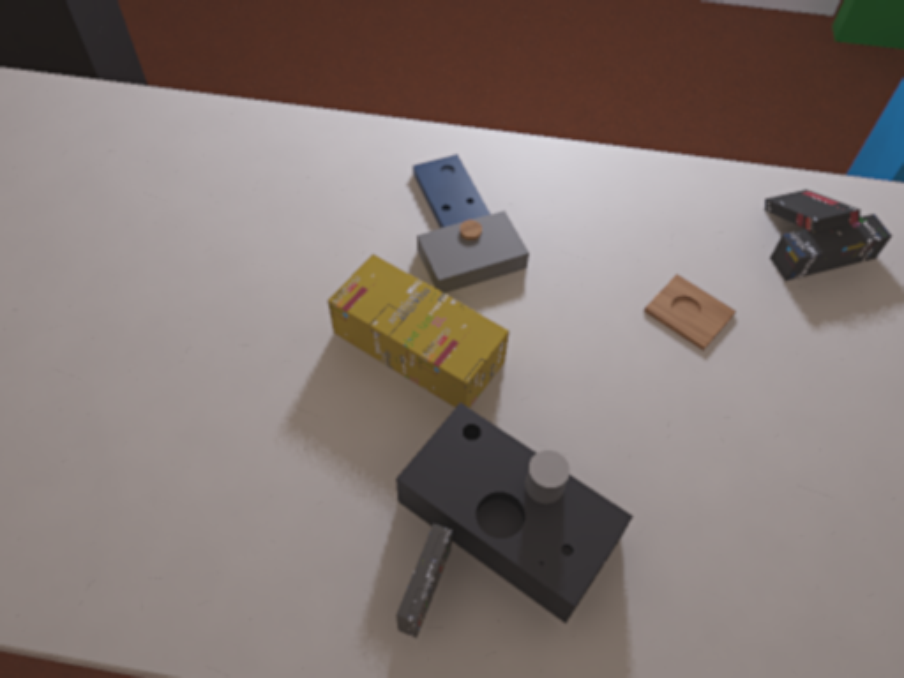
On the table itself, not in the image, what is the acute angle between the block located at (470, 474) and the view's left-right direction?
~37°
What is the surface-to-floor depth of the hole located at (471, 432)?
~2.8 cm
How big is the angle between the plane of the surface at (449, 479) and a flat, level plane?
~0°
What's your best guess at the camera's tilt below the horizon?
~56°
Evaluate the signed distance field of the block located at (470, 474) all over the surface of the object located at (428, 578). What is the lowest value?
~0.8 cm
